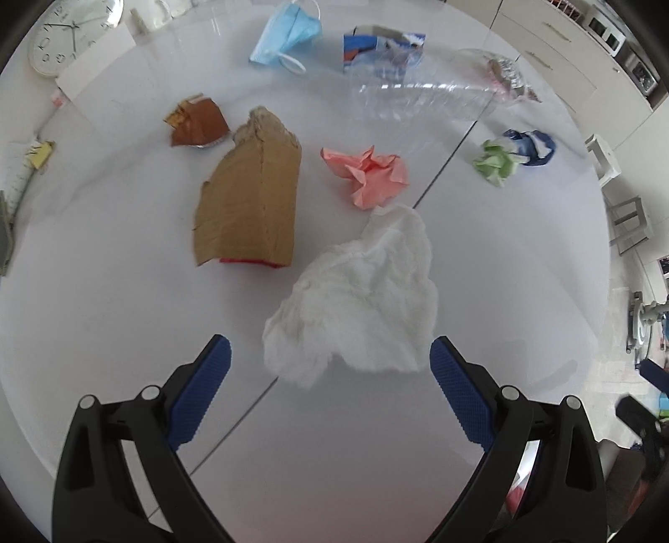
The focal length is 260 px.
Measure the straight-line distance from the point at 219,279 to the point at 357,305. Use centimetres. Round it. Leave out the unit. 9
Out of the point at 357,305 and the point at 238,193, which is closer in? point at 238,193
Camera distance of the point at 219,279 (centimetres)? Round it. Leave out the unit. 15
